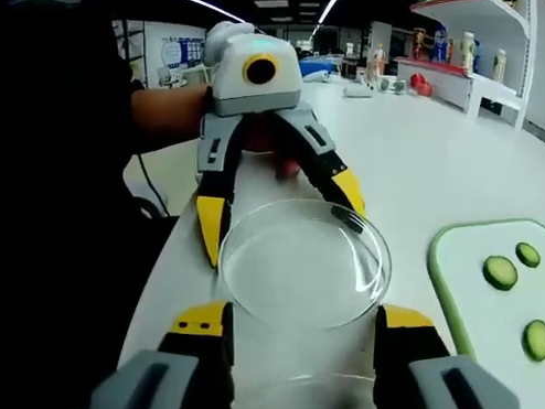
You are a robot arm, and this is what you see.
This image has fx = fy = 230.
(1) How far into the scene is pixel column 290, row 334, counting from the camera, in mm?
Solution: 113 mm
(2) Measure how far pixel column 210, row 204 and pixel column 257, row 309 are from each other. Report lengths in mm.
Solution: 76 mm
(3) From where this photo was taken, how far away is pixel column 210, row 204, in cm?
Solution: 15.8 cm
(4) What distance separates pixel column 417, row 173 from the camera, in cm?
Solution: 23.9 cm
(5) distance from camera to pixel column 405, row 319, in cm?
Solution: 7.9 cm
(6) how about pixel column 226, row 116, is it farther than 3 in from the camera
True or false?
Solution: True
